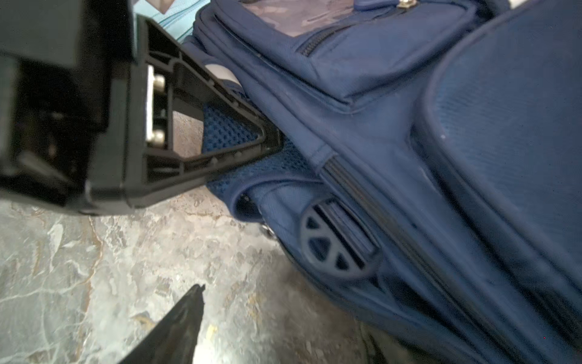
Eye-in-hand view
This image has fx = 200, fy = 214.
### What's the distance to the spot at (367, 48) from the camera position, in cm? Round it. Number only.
12

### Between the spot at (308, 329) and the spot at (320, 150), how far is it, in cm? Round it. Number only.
11

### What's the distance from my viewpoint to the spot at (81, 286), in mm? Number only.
167

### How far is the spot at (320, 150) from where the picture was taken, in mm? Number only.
97

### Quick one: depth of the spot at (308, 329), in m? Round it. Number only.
0.13

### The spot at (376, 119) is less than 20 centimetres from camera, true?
Yes

